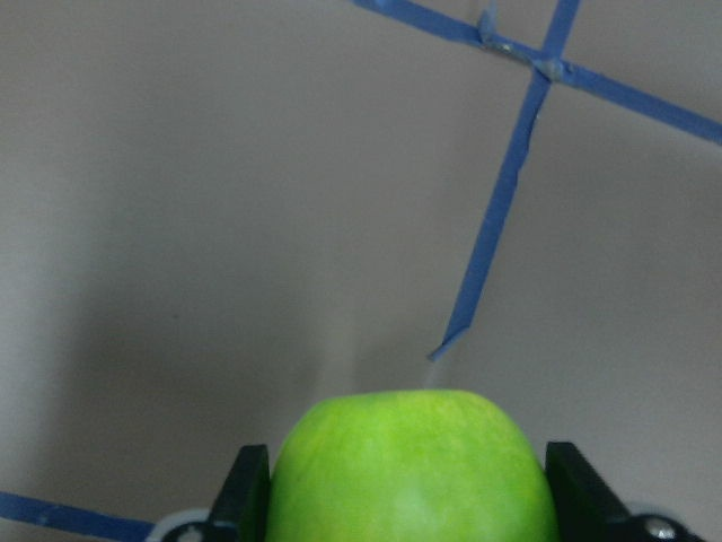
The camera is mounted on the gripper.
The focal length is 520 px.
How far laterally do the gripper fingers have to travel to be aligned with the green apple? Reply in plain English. Maybe 0.004m right.
